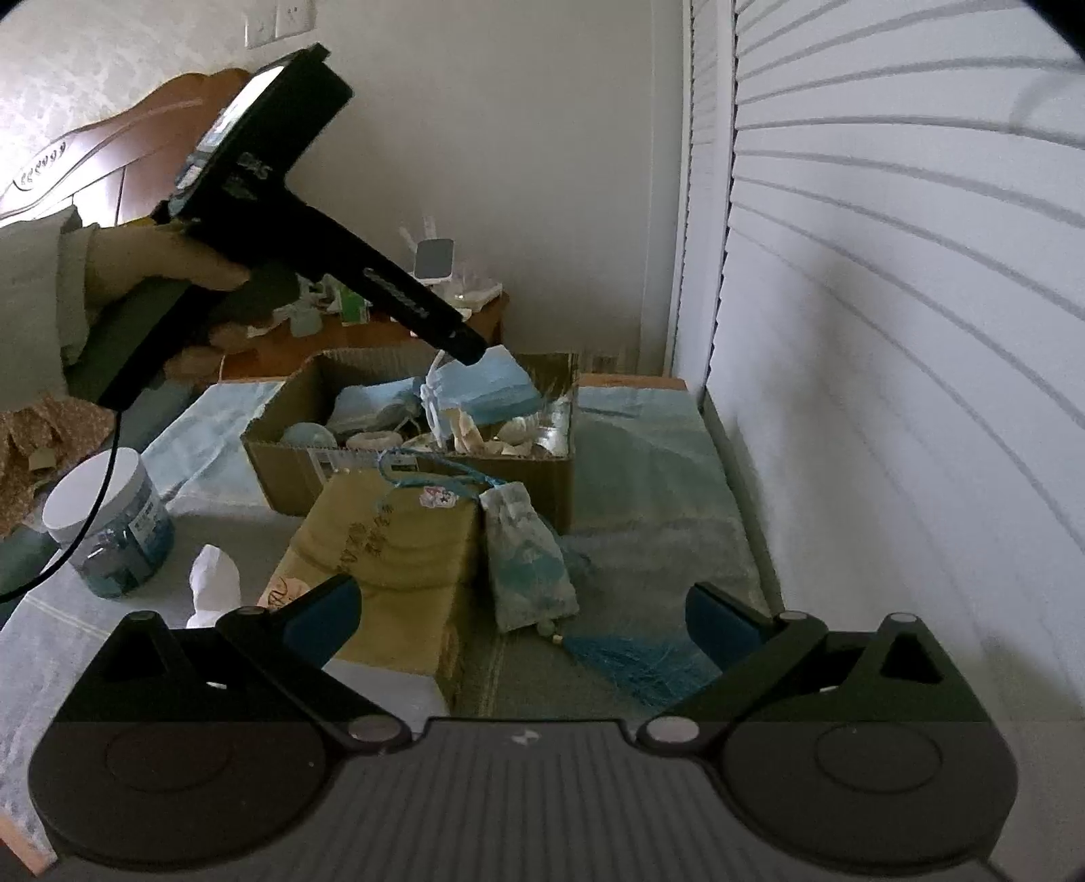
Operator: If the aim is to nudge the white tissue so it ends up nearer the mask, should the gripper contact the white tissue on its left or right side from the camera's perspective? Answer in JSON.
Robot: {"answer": "left"}
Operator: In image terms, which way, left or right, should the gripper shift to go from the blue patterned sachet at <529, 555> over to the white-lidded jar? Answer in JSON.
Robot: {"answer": "left"}
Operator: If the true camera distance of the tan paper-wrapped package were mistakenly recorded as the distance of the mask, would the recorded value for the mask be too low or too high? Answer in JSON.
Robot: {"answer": "too low"}
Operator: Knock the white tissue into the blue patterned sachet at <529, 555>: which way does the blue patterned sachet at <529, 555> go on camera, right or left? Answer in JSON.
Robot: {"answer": "right"}
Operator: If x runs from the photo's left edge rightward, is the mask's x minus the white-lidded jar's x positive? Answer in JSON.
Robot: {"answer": "yes"}
